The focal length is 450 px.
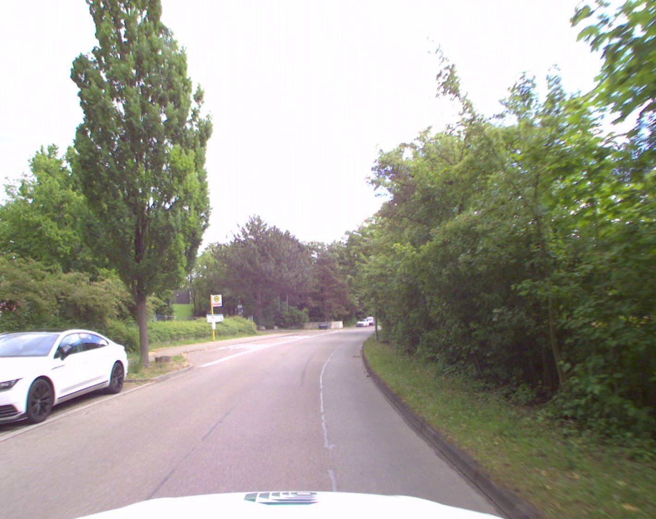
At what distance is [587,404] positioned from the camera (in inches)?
229

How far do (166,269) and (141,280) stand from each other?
3.01 ft

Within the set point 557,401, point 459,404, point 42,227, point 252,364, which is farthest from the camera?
point 42,227

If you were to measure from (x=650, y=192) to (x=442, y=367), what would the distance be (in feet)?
19.5

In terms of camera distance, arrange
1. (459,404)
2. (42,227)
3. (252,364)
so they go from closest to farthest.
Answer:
(459,404) < (252,364) < (42,227)

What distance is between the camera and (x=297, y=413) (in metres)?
7.24

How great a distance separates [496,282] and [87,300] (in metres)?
13.3

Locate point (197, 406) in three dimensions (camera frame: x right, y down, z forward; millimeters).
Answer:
(-2451, 2666, 7783)

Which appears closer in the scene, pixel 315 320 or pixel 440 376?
pixel 440 376

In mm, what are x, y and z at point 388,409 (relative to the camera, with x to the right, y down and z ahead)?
(1009, 2587, 7701)

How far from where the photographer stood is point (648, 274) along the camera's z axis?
5.75 m

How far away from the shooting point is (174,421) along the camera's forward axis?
6.48 metres

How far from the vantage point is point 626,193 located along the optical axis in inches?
216

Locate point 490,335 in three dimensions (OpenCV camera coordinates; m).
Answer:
(2.72, 1.32, 7.99)

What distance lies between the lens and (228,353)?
2054 cm

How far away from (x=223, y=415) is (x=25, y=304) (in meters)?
8.28

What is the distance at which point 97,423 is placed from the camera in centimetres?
626

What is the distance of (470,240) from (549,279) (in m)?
2.80

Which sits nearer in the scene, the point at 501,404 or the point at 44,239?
the point at 501,404

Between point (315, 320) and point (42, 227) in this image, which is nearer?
point (42, 227)

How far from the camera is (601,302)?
6.15m

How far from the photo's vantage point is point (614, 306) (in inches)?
221

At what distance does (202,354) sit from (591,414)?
17.5 m
